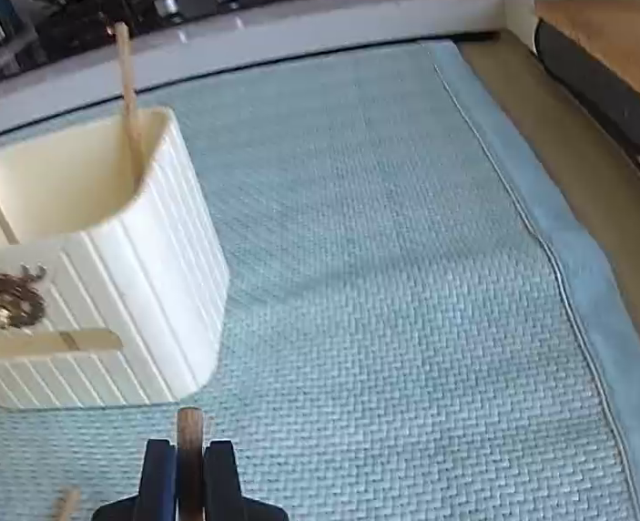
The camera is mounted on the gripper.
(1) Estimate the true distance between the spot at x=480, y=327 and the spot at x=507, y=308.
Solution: Looks like 2.3 centimeters.
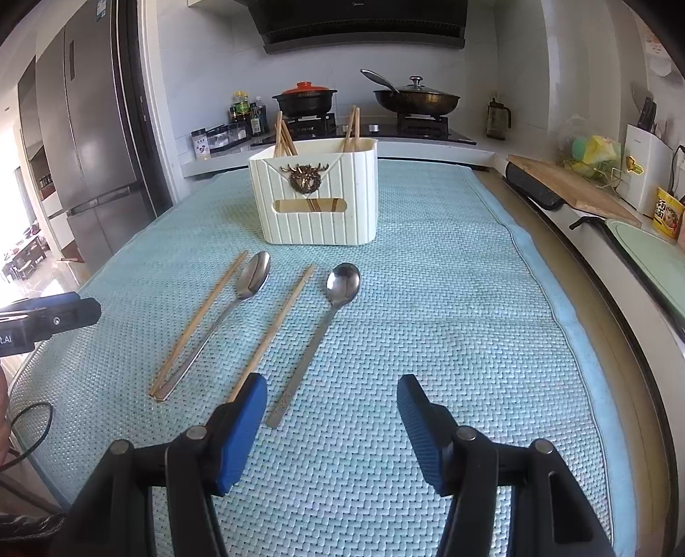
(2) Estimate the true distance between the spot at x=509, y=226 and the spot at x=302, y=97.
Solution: Looks like 84.6 centimeters.
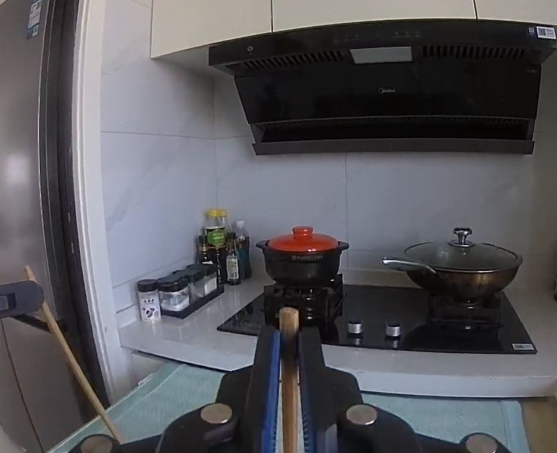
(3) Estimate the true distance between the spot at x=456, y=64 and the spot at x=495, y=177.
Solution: Looks like 39.5 centimeters.
